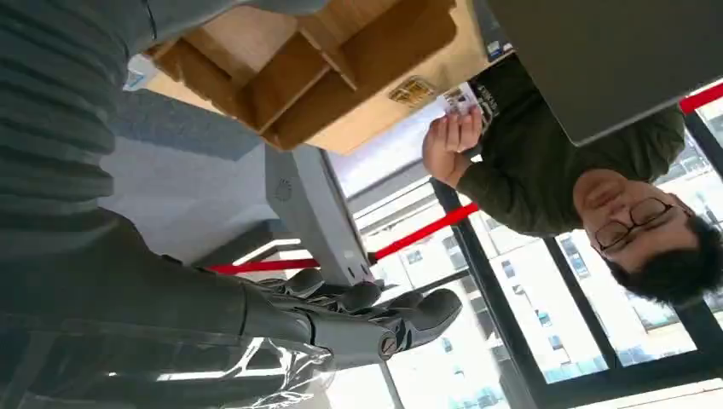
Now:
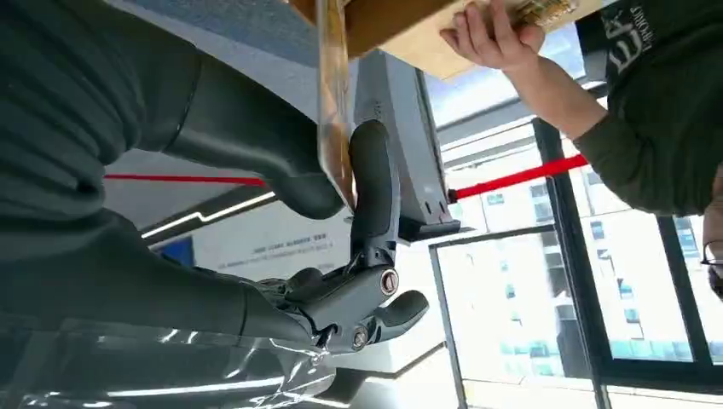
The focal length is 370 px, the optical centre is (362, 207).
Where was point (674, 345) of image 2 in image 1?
[596, 361]
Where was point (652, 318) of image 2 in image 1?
[571, 338]
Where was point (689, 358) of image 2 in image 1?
[606, 367]
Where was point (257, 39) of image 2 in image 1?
[159, 138]
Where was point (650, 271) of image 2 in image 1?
[556, 296]
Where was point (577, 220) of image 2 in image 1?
[487, 262]
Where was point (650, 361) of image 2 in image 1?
[578, 377]
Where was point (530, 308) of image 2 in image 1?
[468, 356]
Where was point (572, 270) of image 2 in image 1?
[494, 310]
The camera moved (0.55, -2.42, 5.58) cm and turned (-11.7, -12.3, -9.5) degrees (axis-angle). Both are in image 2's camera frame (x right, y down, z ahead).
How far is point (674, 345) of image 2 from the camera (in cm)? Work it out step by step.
Match in image 1: (596, 361)
Lens distortion: small
Without the rotation = (596, 361) rotated by (11.7, 12.3, 9.5) degrees = (673, 341)
Shift in y = 341 - 345 = -4 px, too small to triangulate
Depth ≈ 266.6 cm
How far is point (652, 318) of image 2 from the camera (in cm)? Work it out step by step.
Match in image 1: (571, 338)
Lens distortion: small
Without the rotation = (571, 338) rotated by (11.7, 12.3, 9.5) degrees = (651, 312)
Shift in y = 312 - 318 = -6 px, too small to triangulate
Depth ≈ 274.9 cm
